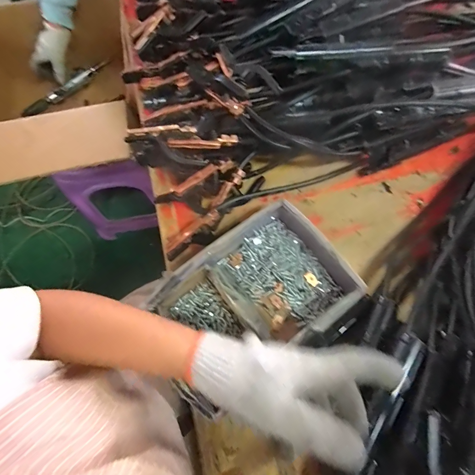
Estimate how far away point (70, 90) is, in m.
0.852
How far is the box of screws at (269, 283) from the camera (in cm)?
40.4
